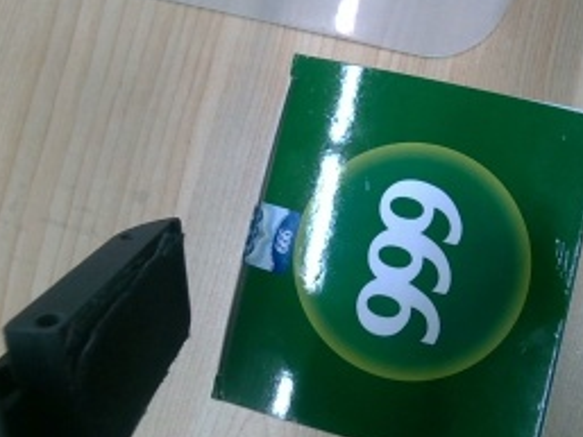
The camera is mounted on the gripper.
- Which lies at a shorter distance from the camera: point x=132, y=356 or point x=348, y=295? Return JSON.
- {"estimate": "point x=132, y=356"}
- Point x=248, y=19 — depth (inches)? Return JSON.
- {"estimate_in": 8.1}
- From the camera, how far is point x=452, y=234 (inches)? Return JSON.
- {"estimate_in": 4.4}
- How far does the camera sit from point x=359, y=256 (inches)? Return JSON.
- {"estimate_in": 4.5}
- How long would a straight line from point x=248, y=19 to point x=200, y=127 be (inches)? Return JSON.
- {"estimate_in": 1.9}
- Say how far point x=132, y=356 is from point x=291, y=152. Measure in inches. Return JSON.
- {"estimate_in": 2.4}
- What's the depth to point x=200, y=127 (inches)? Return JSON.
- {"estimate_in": 8.1}
